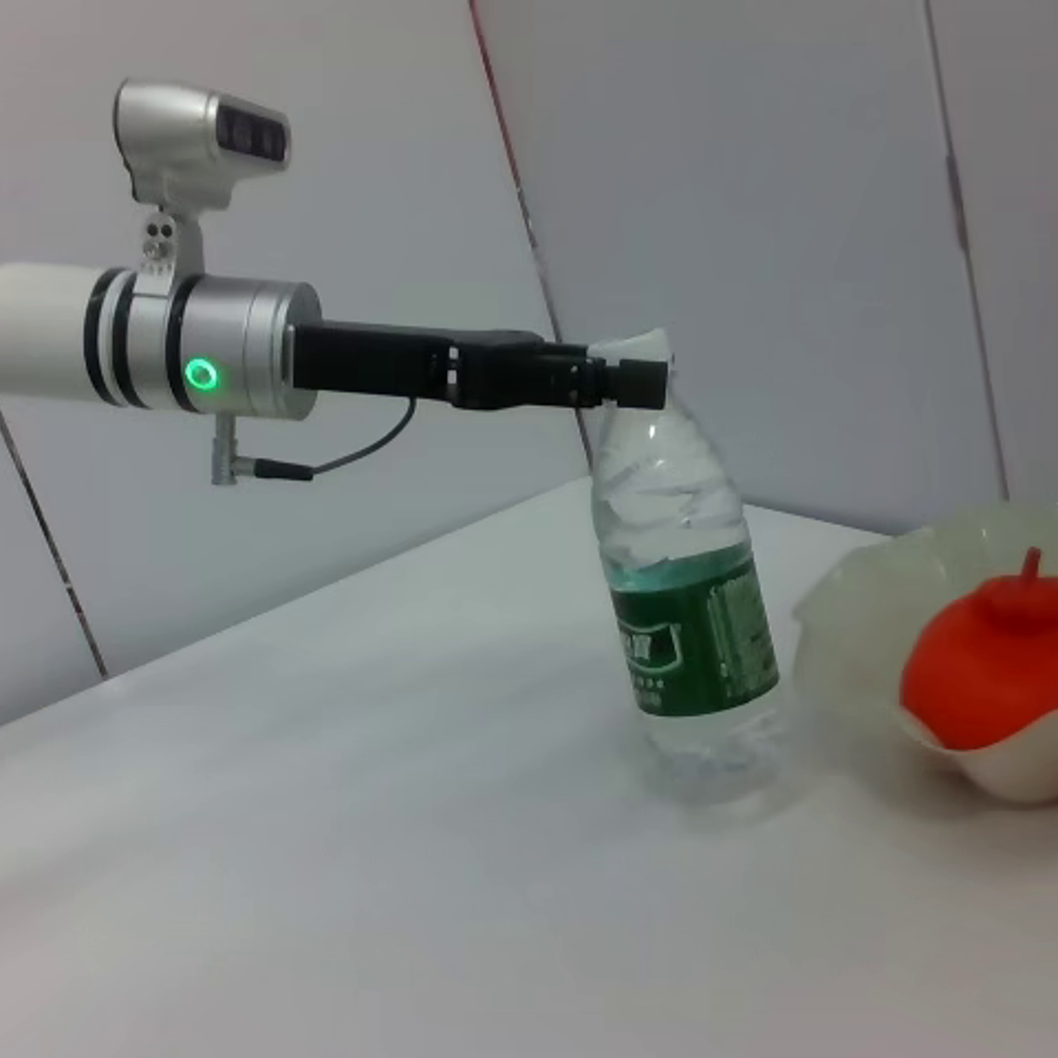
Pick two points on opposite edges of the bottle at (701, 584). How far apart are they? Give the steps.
True span ≈ 5.5 cm
Edge pixels: (614, 605), (754, 573)
Apparent span = √((754 - 614)² + (605 - 573)²) = 144 px
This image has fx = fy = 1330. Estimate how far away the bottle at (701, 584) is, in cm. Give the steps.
Depth = focal length × true span / apparent span = 1330 × 5.5 / 144 = 50.8 cm
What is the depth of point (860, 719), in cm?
58.1
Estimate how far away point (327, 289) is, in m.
0.952
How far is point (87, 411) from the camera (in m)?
0.901
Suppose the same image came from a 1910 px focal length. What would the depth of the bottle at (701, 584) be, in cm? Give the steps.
Depth = focal length × true span / apparent span = 1910 × 5.5 / 144 = 73.0 cm
